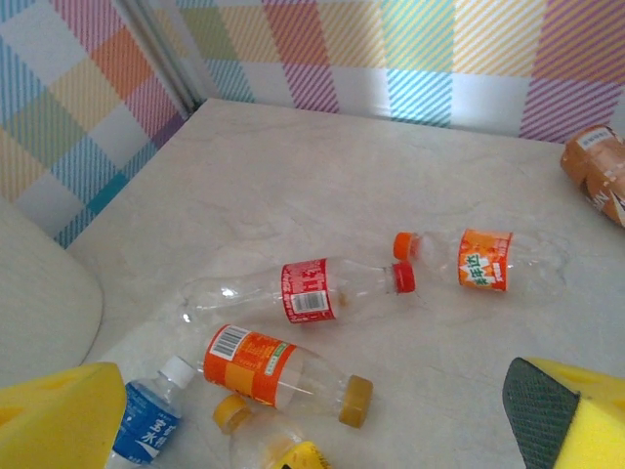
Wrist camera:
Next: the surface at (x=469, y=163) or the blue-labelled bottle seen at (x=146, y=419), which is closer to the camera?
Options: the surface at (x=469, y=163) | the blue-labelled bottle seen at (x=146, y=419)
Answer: the blue-labelled bottle seen at (x=146, y=419)
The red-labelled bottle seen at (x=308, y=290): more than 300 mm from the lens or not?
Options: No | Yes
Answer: Yes
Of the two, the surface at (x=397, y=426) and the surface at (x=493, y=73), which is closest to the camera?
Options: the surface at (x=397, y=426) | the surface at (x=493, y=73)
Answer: the surface at (x=397, y=426)
